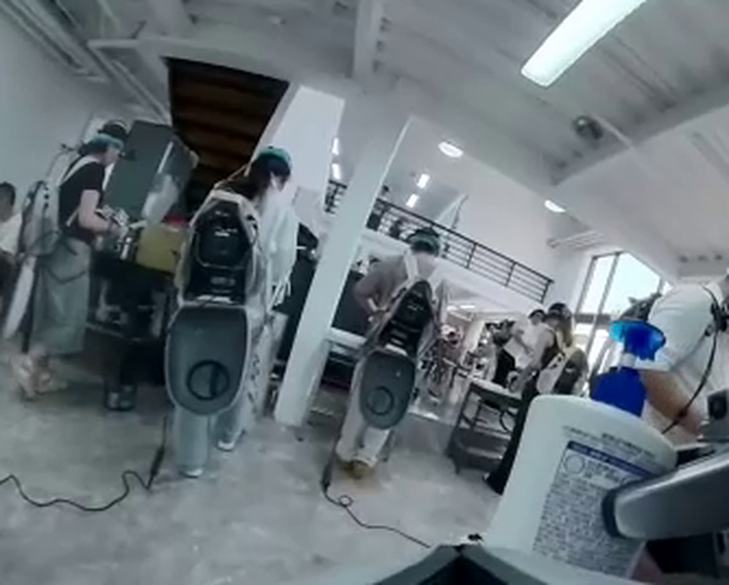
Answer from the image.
[INFO] sensor-to-pixel x=599, y=136 distance: 1.73 m.
[INFO] estimated depth of pixel x=164, y=398: 2.29 m.
[INFO] viewer distance to pixel x=328, y=418: 2.66 m.
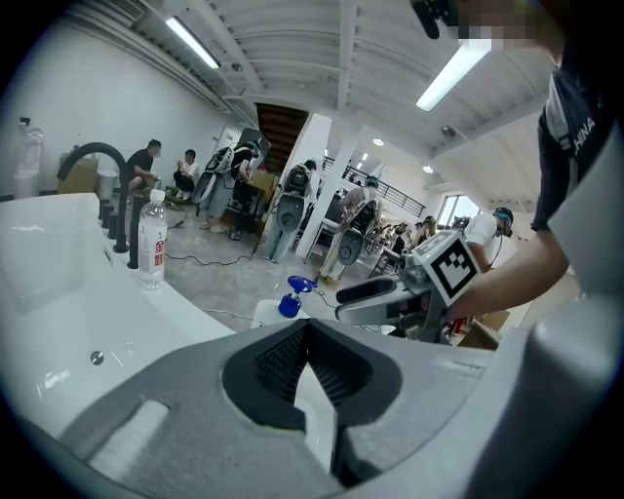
[INFO] sensor-to-pixel x=182, y=208 distance: 2.34 m.
[INFO] estimated depth of pixel x=177, y=218: 1.88 m.
[INFO] viewer distance to pixel x=284, y=139: 3.26 m.
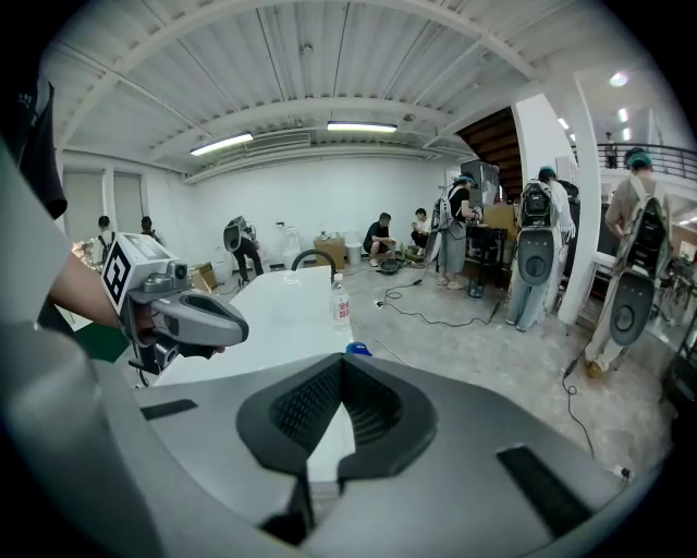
[INFO] sensor-to-pixel x=384, y=271 distance: 2.96 m.
[INFO] estimated depth of pixel x=367, y=186: 3.79 m.
[INFO] viewer distance to pixel x=391, y=265: 3.11 m.
